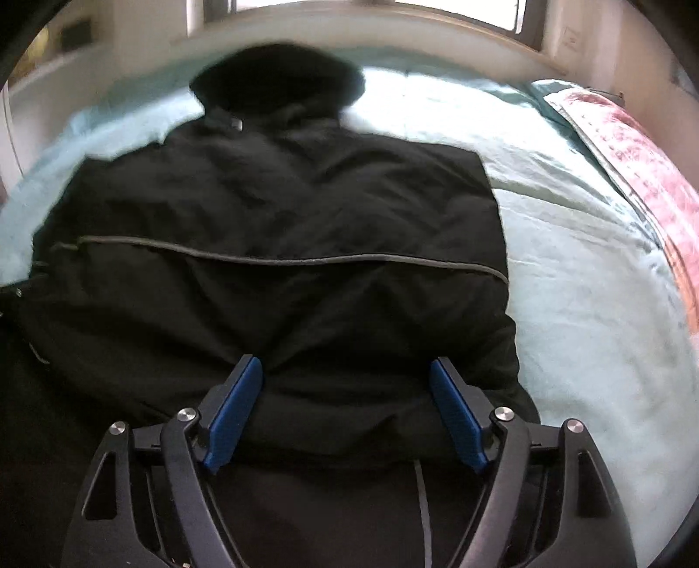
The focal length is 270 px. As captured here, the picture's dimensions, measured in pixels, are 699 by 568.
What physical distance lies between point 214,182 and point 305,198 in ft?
0.218

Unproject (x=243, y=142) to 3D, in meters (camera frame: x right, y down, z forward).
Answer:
(-0.086, -0.121, 0.183)

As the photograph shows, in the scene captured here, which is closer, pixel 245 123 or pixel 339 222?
pixel 339 222

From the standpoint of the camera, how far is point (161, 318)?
0.114m

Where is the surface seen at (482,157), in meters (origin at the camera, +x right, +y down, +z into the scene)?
(0.169, -0.172, 0.286)

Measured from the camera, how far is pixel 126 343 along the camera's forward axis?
10.7 cm

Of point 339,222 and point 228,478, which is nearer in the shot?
point 228,478

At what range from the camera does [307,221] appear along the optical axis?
0.146 metres

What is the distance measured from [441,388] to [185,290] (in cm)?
13.3

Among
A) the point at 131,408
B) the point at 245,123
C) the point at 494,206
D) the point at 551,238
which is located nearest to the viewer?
the point at 131,408

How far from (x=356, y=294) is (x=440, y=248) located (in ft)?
0.170

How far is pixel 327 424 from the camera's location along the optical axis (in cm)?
10.8

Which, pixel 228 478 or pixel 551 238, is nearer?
pixel 228 478

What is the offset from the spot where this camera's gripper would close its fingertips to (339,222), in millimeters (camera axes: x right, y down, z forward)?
(-7, -74, 14)

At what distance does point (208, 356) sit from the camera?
11.9cm

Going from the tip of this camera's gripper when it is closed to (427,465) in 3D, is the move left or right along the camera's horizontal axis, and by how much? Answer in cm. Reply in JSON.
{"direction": "right", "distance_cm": 3.5}

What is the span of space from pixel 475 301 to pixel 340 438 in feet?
0.295

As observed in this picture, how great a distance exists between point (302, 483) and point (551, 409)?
14.3 cm

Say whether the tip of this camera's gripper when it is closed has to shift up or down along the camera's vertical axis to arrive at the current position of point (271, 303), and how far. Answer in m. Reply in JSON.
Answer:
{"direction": "up", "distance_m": 0.031}

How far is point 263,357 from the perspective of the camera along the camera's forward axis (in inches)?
4.91

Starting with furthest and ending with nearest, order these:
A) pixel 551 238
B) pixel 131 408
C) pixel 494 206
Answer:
1. pixel 551 238
2. pixel 494 206
3. pixel 131 408

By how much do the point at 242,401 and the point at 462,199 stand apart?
6.67 inches

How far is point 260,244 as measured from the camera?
0.139 metres

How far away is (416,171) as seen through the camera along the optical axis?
0.165 m

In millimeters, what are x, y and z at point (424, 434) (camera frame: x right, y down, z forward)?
(33, 62, 104)

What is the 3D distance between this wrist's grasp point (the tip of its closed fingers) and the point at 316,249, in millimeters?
61

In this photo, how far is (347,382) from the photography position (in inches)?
4.73
